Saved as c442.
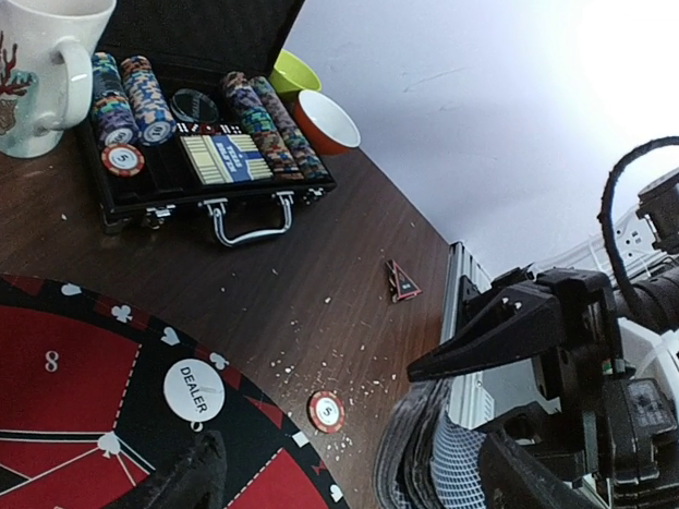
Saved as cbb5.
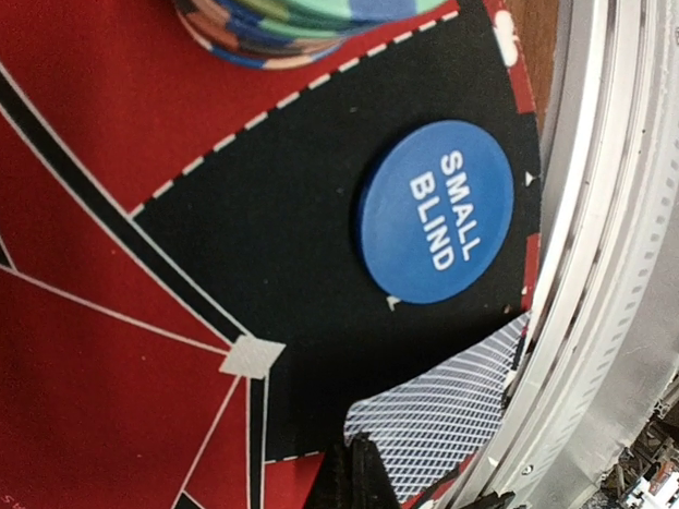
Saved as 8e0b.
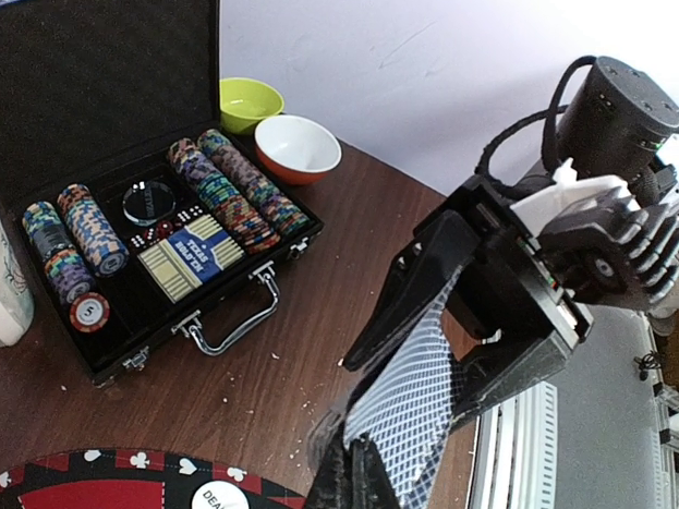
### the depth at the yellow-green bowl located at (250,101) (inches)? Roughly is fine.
21 in

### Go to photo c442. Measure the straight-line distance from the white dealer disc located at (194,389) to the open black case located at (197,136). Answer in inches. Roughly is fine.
10 in

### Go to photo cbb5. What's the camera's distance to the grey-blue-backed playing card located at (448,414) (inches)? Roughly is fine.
5 in

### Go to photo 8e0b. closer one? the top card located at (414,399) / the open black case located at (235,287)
The top card

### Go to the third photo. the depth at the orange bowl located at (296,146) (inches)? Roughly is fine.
20 in

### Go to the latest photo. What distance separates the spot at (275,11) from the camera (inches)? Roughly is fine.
21 in

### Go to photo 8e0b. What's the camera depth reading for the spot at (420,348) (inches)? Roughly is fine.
5 in

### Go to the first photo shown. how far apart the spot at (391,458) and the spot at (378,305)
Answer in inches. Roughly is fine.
13 in

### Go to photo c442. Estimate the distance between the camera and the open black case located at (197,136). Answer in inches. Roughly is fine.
14 in

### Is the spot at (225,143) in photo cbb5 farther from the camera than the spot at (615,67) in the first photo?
No

